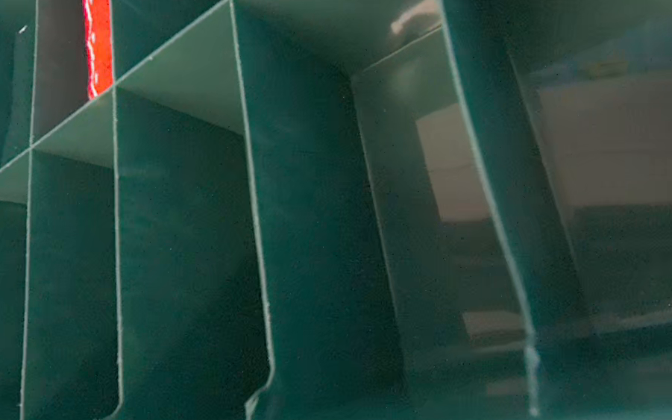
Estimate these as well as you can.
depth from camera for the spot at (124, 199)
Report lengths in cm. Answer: 16.5 cm from the camera.
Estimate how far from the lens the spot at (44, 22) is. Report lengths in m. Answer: Roughly 0.223 m from the viewpoint.
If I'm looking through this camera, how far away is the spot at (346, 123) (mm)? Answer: Its depth is about 181 mm.
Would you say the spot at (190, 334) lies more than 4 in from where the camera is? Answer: yes
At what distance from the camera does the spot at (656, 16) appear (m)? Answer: About 0.139 m.
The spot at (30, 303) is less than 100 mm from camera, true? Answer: no
